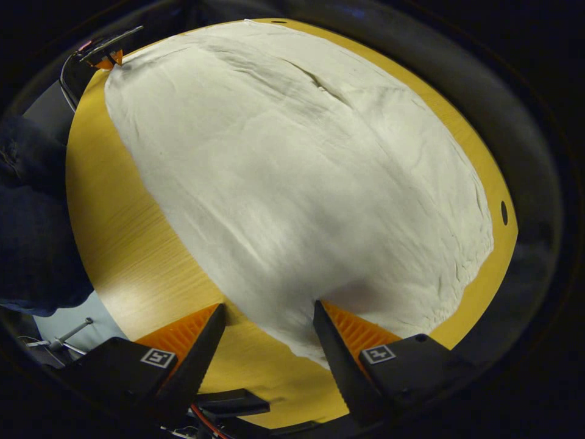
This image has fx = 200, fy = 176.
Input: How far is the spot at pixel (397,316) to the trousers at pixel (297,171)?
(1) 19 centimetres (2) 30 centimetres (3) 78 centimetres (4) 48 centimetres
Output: (1) 19 centimetres
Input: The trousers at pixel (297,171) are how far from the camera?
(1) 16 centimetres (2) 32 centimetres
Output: (1) 16 centimetres
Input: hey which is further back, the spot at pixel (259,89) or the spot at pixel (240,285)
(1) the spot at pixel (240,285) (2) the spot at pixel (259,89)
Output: (2) the spot at pixel (259,89)
